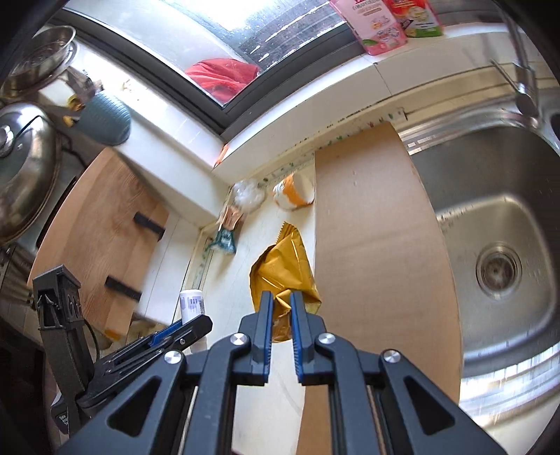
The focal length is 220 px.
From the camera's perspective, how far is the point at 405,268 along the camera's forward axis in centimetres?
19.2

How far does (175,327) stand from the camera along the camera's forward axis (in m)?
0.178

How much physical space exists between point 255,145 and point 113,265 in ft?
1.241

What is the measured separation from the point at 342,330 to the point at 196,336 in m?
0.146

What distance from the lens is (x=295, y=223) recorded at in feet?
1.178

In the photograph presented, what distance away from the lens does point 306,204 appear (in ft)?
1.195

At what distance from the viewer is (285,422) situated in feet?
0.618

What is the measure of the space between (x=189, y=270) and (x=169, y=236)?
0.097 meters

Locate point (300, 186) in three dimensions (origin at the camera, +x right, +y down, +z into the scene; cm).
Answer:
(3.3, -9.0, 35.3)

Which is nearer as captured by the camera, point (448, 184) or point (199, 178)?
point (448, 184)

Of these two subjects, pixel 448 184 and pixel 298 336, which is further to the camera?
pixel 448 184

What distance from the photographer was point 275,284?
13.1 cm

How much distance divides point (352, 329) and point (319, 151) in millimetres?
338

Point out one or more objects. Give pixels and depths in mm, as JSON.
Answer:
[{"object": "crumpled yellow foil snack bag", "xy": [282, 272], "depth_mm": 131}]

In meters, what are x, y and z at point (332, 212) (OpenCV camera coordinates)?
(0.074, -0.039, 0.299)

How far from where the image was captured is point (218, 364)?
0.197 ft

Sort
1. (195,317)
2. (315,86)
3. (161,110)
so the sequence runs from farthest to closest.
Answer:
(161,110) → (315,86) → (195,317)

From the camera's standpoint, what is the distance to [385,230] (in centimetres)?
22.9
